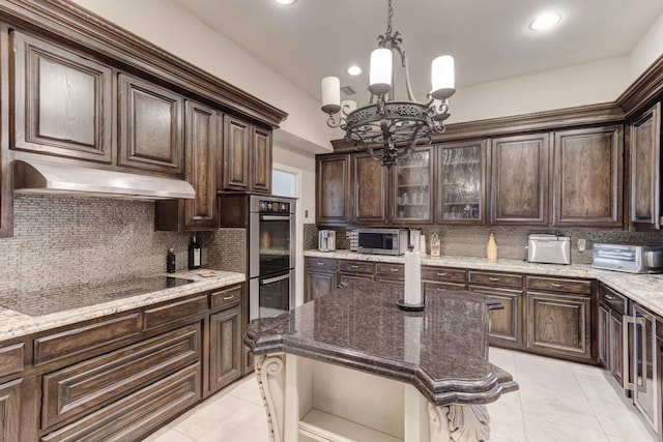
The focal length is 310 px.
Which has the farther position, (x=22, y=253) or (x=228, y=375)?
(x=228, y=375)

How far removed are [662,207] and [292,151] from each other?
3.75 metres

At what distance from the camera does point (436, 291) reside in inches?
87.2

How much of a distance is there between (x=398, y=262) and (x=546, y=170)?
190 cm

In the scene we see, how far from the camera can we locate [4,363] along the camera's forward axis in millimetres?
1401

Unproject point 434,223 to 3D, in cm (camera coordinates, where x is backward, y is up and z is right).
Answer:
(-395, -3, 130)

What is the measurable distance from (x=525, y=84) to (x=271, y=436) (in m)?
4.22

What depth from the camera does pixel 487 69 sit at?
11.4ft

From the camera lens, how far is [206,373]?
95.3 inches

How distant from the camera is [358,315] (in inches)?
65.0

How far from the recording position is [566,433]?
2100 mm

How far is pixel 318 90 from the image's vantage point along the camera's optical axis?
157 inches

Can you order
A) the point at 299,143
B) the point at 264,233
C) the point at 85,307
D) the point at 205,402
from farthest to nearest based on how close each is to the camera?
the point at 299,143 → the point at 264,233 → the point at 205,402 → the point at 85,307

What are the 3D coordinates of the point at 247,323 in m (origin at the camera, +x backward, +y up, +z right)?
(-2.80, -0.92, -0.76)

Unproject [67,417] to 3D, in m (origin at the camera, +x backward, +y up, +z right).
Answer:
(-1.64, -1.03, -1.38)

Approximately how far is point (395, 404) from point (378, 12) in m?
2.73

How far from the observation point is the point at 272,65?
135 inches

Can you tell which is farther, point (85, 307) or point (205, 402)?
point (205, 402)

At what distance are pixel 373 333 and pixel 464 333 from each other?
0.41 m

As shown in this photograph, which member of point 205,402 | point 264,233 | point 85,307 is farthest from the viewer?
point 264,233

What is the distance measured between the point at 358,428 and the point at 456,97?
12.8 ft

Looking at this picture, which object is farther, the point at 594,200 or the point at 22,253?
the point at 594,200

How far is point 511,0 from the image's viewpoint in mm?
2342
